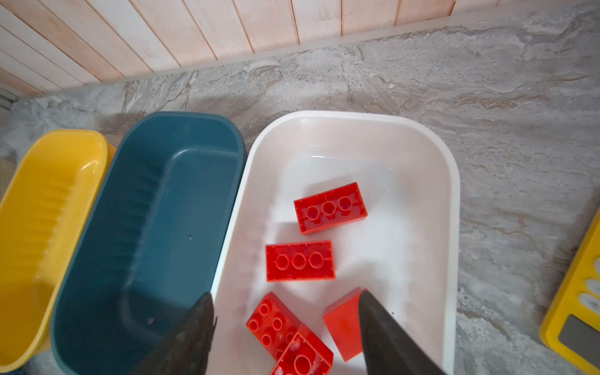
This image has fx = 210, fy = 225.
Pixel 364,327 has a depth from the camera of 8.9 centimeters.
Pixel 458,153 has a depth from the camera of 20.8 centimeters.
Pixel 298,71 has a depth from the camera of 28.7 centimeters.
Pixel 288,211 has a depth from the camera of 23.3 centimeters.
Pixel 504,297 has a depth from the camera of 17.0 centimeters.
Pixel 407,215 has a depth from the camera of 19.9 centimeters.
